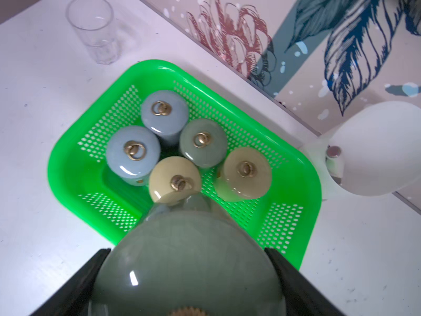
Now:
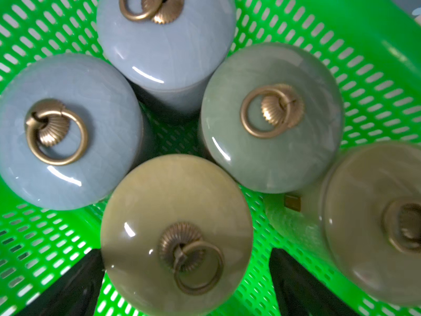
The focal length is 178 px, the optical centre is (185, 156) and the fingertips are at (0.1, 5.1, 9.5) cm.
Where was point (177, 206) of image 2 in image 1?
[176, 170]
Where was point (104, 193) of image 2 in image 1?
[150, 170]
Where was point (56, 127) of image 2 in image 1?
[134, 149]
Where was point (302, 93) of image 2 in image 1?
[211, 134]
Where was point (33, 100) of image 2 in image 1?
[125, 141]
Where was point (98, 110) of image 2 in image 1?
[147, 142]
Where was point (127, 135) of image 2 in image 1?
[156, 150]
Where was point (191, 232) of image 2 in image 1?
[179, 176]
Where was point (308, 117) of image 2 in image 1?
[213, 141]
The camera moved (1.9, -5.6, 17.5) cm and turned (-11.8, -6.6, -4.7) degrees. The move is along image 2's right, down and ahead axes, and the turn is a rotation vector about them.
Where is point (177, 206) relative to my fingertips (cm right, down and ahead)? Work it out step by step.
Match in image 1: (176, 170)
Lens distortion: small
Corrected for the turn = (176, 170) rotated by (11.8, 6.6, 4.7) degrees = (197, 133)
Disparity in y = 133 - 206 = -73 px
Pixels from centre = 133 - 156 = -23 px
Depth = (focal length * move down - pixels from centre * move ahead) / disparity = (178 * (-5.6) - (-23) * 17.5) / (-73) = (-996.8 - (-402.5)) / (-73) = -594.3 / (-73) = 8.1 cm
Right of the camera ~ -0.3 cm
Down from the camera ~ 2.1 cm
Offset = (right, down, depth) - fingertips = (-0.3, 2.1, 8.1) - (0.1, 5.1, 9.5) = (-0.4, -3.0, -1.4) cm
Between the fingers? no
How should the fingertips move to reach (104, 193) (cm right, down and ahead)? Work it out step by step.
Match in image 1: (150, 170)
Lens distortion: small
Corrected for the turn = (150, 170) rotated by (11.8, 6.6, 4.7) degrees = (171, 131)
Disparity in x = 171 - 104 = 67 px
Pixels from centre = 171 - 185 = -14 px
Depth = (focal length * move right - pixels from centre * move ahead) / disparity = (178 * 1.9 - (-14) * 17.5) / 67 = (338.2 - (-245)) / 67 = 583.2 / 67 = 8.7 cm
Right of the camera = (x - centre x) * depth / focal length = (104 - 185) * 8.7 / 178 = -4.0 cm
Down from the camera = (y - centre y) * depth / focal length = (193 - 156) * 8.7 / 178 = 1.8 cm
Offset = (right, down, depth) - fingertips = (-4.0, 1.8, 8.7) - (0.1, 5.1, 9.5) = (-4.1, -3.3, -0.8) cm
Between the fingers? no
